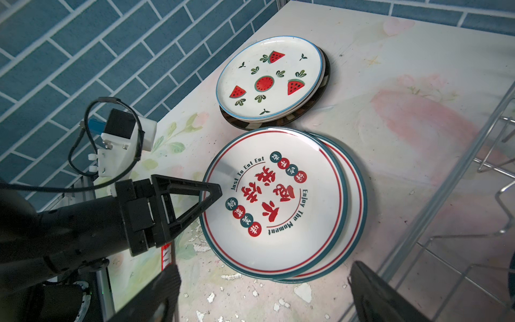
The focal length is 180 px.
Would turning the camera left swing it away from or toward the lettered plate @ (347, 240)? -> Away from
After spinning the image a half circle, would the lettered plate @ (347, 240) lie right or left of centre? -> Left
